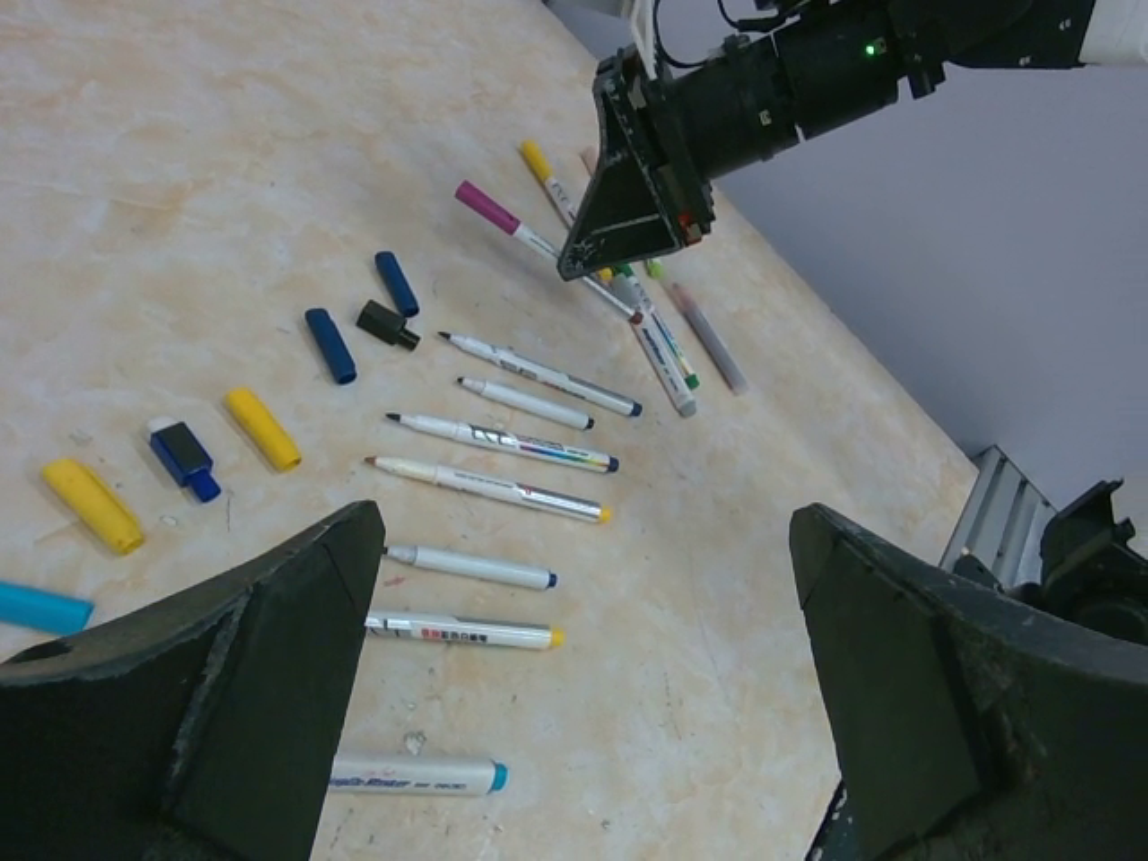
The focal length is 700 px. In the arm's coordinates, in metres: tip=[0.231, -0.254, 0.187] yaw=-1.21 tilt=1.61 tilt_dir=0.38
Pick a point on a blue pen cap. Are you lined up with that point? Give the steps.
Blue pen cap: pixel (388, 268)
Where the gripper would land, going straight down: (373, 751)
Offset right in the picture ~ -0.052 m, after correcting for the viewing angle (in raw pixels, the point is right of the landing spot)
Offset up in the picture ~ 0.251 m
Picture right, in the arm's axes = (cos(yaw), sin(yaw)) = (cos(-1.21), sin(-1.21)) = (0.353, -0.936)
Picture up, in the arm's axes = (-sin(yaw), cos(yaw)) = (0.936, 0.353)
Move = offset right * picture right + offset up * picture up = -0.052 * (0.353, -0.936) + 0.251 * (0.936, 0.353) = (0.217, 0.137) m
Target = tip + move = (0.231, -0.254) + (0.217, 0.137) = (0.448, -0.117) m
Distance to move = sqrt(0.217**2 + 0.137**2) = 0.257 m
Lined up (within 0.02 m)? 0.257 >= 0.02, so no
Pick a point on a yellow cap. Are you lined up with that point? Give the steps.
Yellow cap: pixel (90, 497)
Where the gripper would land, going straight down: (373, 751)
Offset right in the picture ~ -0.122 m
Offset up in the picture ~ 0.064 m
Picture right, in the arm's axes = (cos(yaw), sin(yaw)) = (cos(-1.21), sin(-1.21)) = (0.353, -0.936)
Picture up, in the arm's axes = (-sin(yaw), cos(yaw)) = (0.936, 0.353)
Move = offset right * picture right + offset up * picture up = -0.122 * (0.353, -0.936) + 0.064 * (0.936, 0.353) = (0.017, 0.137) m
Target = tip + move = (0.231, -0.254) + (0.017, 0.137) = (0.248, -0.117) m
Distance to move = sqrt(0.017**2 + 0.137**2) = 0.138 m
Lined up (within 0.02 m)? 0.138 >= 0.02, so no
